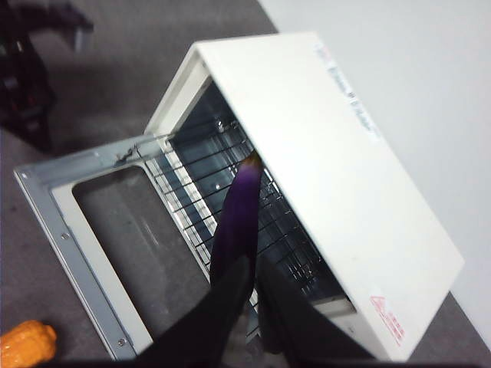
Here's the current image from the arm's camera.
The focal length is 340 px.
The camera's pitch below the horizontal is 49°.
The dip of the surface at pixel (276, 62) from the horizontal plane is 2°.
